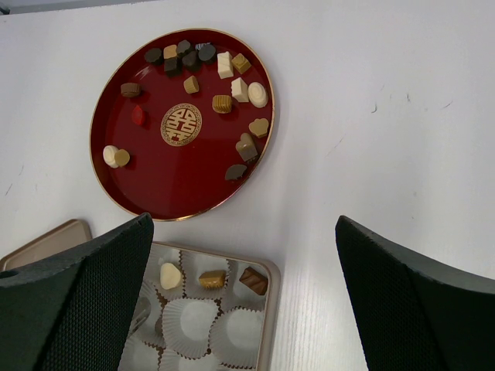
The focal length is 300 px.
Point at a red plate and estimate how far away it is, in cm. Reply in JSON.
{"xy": [177, 171], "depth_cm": 44.8}
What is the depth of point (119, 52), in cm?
54.0
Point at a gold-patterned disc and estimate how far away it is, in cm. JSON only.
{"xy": [181, 124], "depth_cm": 46.4}
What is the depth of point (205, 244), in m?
0.42
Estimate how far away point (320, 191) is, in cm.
38.9
